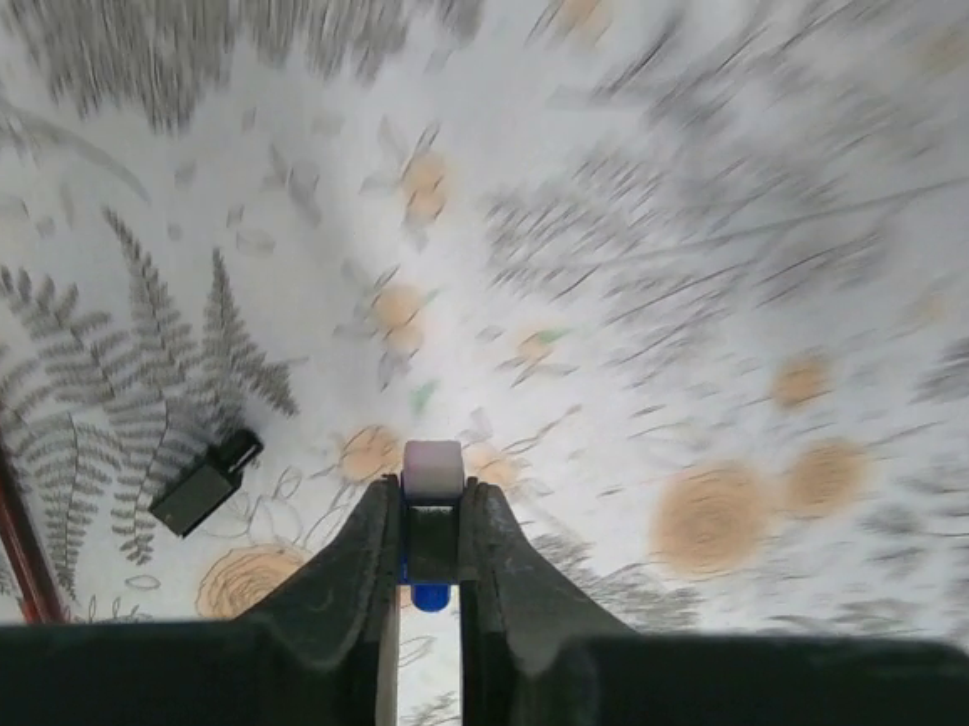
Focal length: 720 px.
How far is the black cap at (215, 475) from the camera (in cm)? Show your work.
Real span: about 3.4 cm
Edge pixels: (164, 522), (257, 438)
Span in pixels = sqrt((257 - 164)^2 + (522 - 438)^2) = 125 px
Depth = focal length * real span / span in pixels = 720 * 3.4 / 125 = 19.6 cm
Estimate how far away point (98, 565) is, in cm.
20.8
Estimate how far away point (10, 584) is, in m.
0.205
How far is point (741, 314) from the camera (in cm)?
22.0
